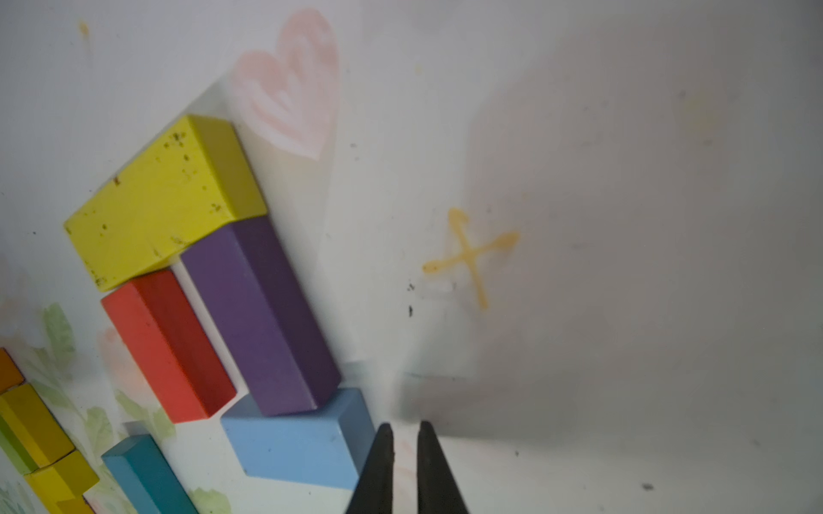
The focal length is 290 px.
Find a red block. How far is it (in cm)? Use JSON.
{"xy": [150, 311], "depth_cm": 11.4}
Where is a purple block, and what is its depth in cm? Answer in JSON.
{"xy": [238, 266], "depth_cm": 8.9}
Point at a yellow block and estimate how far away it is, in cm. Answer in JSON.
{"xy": [184, 189], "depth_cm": 8.7}
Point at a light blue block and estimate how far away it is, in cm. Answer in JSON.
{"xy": [310, 446], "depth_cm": 10.3}
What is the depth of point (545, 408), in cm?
8.3
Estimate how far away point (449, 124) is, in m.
0.070
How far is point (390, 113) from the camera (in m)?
0.074
